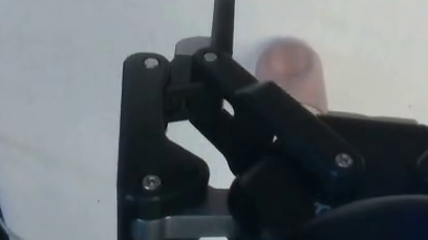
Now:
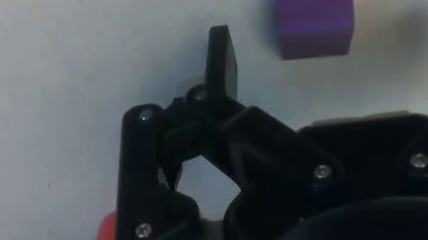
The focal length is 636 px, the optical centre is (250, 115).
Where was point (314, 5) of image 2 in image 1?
out of view
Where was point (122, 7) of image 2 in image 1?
out of view
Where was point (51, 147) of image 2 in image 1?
out of view
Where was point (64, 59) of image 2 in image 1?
out of view
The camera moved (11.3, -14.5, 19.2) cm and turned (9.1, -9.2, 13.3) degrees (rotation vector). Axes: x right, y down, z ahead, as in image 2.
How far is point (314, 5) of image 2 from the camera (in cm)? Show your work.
Match in image 1: out of view, so can't triangulate
Depth by eye ≈ 23.3 cm
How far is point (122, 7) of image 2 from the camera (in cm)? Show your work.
Match in image 1: out of view, so can't triangulate
Depth by eye ≈ 26.6 cm
